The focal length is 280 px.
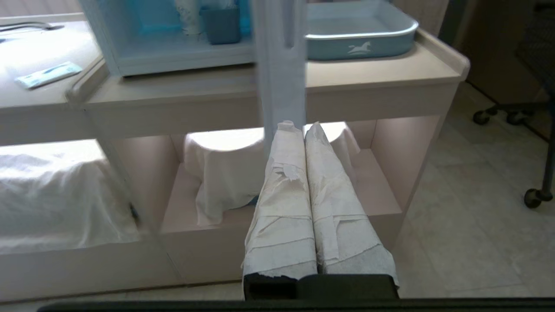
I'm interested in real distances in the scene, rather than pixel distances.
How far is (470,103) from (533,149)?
0.506 metres

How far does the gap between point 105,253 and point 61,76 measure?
60.8 cm

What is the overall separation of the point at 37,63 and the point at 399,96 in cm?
95.3

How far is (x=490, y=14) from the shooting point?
2.026 meters

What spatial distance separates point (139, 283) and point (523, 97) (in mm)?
2494

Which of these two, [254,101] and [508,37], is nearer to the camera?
[254,101]

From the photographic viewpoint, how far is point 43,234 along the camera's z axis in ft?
3.030

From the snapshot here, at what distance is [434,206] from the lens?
1447mm

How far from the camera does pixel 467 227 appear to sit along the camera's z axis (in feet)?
4.450

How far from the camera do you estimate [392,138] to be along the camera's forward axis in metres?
0.992

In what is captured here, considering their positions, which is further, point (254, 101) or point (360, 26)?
point (360, 26)

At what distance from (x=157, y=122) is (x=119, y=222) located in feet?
1.522

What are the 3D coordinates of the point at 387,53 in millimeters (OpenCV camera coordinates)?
(273, -260, 704)

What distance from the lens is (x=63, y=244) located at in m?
0.915

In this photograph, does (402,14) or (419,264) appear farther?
(419,264)

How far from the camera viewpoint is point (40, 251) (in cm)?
92.2

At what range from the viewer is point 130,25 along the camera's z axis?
0.694 metres

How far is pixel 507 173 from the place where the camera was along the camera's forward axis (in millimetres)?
1579

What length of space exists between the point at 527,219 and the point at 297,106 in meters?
1.662

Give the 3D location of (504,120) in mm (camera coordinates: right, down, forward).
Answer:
(1532, -248, 1896)

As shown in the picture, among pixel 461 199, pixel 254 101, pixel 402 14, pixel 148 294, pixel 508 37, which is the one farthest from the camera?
pixel 508 37

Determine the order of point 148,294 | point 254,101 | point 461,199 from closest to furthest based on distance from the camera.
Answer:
1. point 254,101
2. point 148,294
3. point 461,199

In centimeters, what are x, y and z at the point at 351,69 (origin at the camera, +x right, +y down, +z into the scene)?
(17.1, -20.3, 66.0)
